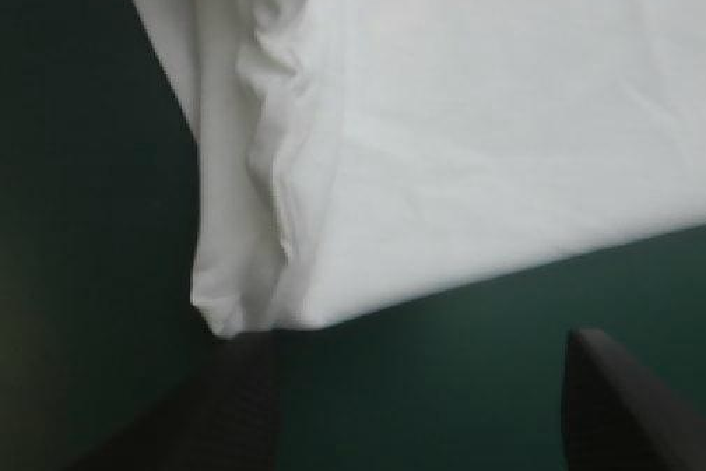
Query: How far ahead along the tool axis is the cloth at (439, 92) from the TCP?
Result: 9.9cm
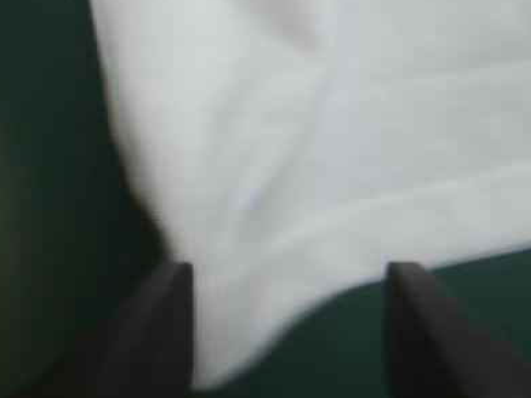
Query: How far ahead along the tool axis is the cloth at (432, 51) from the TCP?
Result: 7.0cm
